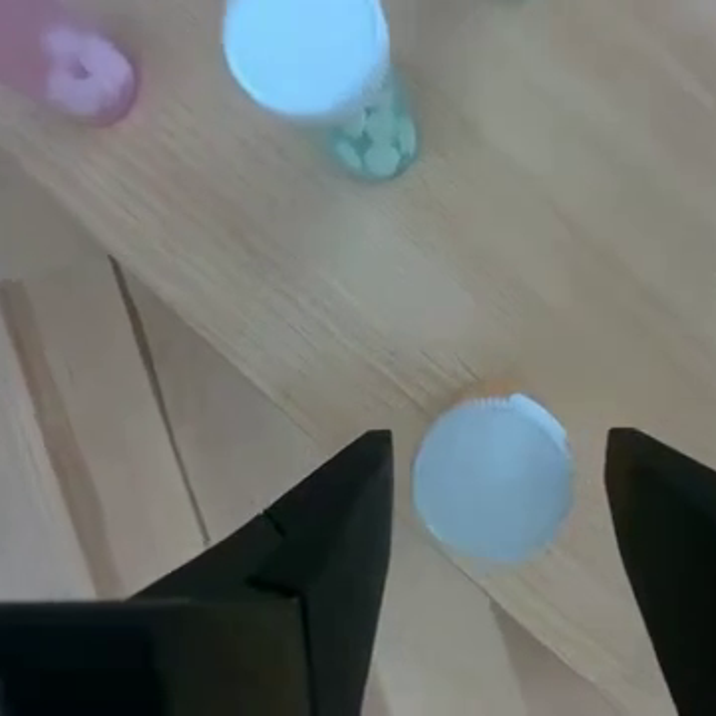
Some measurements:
(1) Which is horizontally closer to the right edge of the image, the small bottle at (305, 46) or the white cap at (494, 456)?
Solution: the white cap
(2) If the small bottle at (305, 46) tows the white cap at (494, 456) behind it, which way is the pair heading in the image, right or left?
Solution: left
